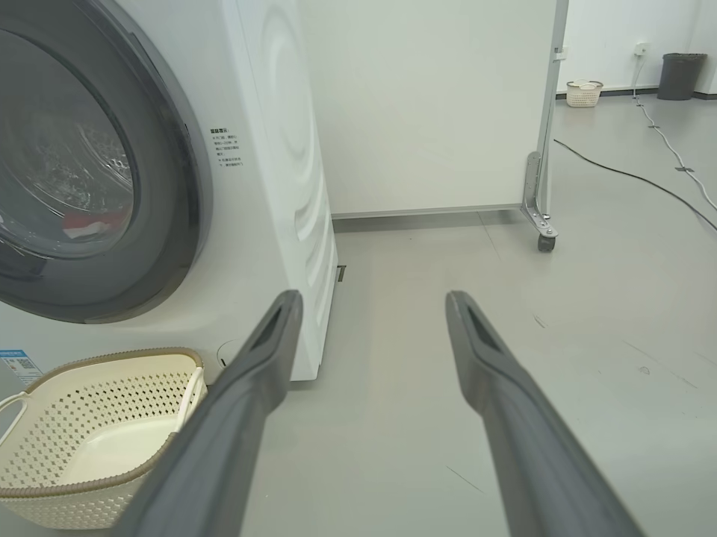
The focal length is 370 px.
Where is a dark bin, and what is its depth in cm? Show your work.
Pixel: (683, 64)
Endpoints: (661, 73), (697, 78)
Span in pixels = sqrt((697 - 661)**2 + (78 - 73)**2) = 36 px
True span ~ 21.6 cm
Distance from the camera = focal length * true span / span in pixels = 370 * 21.6 / 36 = 222.0 cm
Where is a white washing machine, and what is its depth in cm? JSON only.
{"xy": [105, 187], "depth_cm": 52.8}
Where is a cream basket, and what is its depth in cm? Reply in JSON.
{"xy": [69, 463], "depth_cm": 57.1}
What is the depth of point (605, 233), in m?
1.054
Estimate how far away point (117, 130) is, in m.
0.416
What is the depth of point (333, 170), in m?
1.028
